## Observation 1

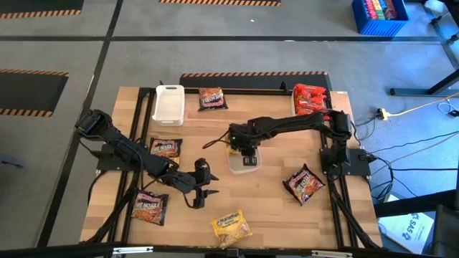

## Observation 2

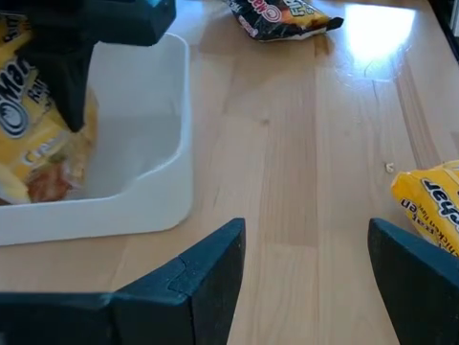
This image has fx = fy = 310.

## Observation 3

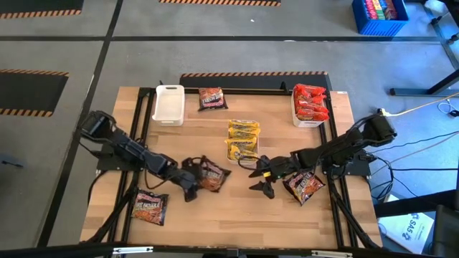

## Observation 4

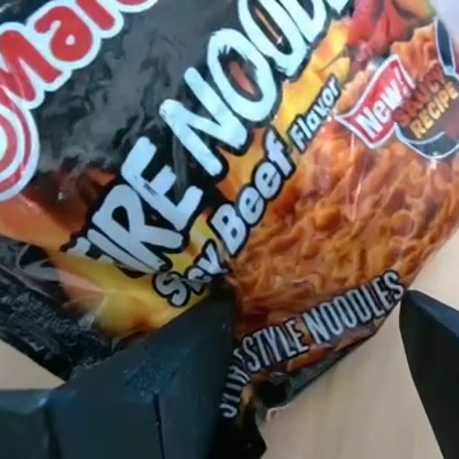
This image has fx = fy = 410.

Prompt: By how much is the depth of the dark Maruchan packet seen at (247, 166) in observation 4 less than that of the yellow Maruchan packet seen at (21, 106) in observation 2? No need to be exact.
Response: 0.09 meters.

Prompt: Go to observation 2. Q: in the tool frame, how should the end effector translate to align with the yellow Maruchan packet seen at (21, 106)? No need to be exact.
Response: 0.16 meters to the left / 0.03 meters up.

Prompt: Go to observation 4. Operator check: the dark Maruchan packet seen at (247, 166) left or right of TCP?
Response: Left.

